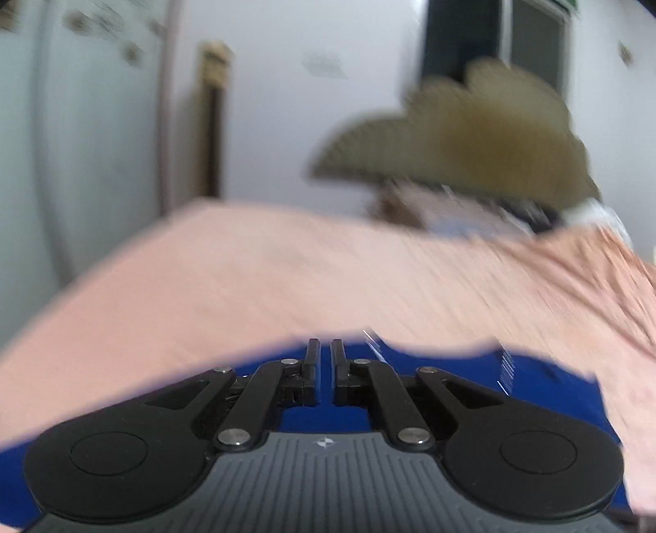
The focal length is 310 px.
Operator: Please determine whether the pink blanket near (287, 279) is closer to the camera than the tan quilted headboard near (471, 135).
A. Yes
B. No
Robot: A
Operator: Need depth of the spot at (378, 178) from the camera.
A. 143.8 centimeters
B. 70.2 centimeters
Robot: A
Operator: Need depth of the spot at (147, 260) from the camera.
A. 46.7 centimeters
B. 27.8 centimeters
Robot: A
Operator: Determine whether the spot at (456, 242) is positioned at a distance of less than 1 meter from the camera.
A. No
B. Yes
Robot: B
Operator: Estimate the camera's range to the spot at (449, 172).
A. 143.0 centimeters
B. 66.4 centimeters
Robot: A
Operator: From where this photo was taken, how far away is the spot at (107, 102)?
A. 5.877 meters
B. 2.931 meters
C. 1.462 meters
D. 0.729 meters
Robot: D
